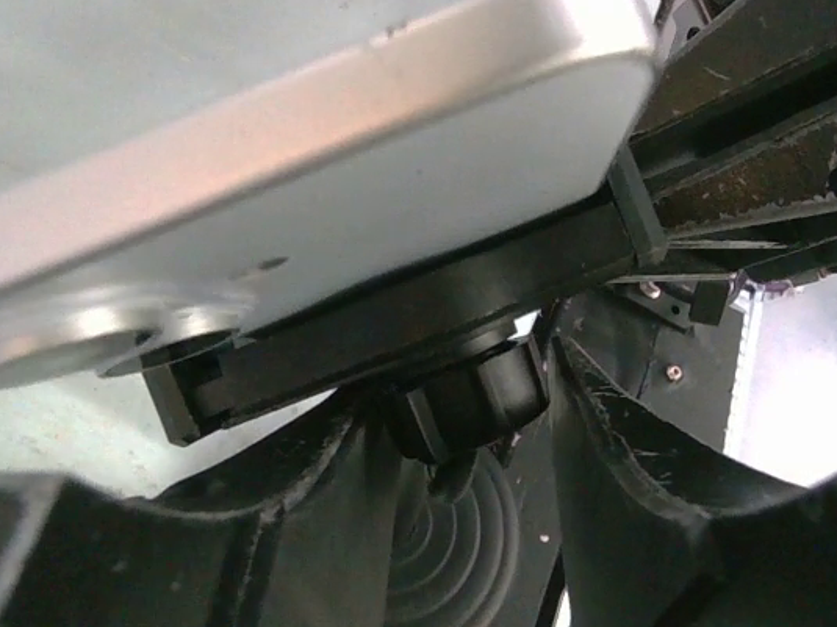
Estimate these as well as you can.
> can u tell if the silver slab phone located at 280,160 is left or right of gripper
left
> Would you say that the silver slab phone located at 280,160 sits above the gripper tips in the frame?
yes
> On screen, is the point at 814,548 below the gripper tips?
yes
